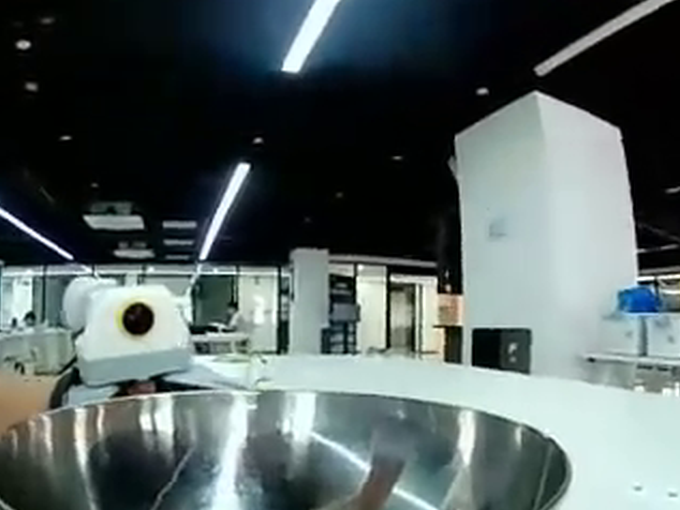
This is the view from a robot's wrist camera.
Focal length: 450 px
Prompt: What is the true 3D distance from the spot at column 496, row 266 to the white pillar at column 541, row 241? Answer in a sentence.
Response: The vector from the spot at column 496, row 266 to the white pillar at column 541, row 241 has a length of 49cm.

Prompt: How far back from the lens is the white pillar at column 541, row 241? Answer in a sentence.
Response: The white pillar at column 541, row 241 has a depth from the camera of 282cm.

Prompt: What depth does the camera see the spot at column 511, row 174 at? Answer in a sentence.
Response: The spot at column 511, row 174 appears at a camera distance of 317cm.

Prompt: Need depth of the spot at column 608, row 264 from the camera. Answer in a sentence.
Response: Relative to the camera, the spot at column 608, row 264 sits at a depth of 286cm.

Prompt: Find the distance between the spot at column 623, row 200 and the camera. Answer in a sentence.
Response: Relative to the camera, the spot at column 623, row 200 sits at a depth of 308cm.

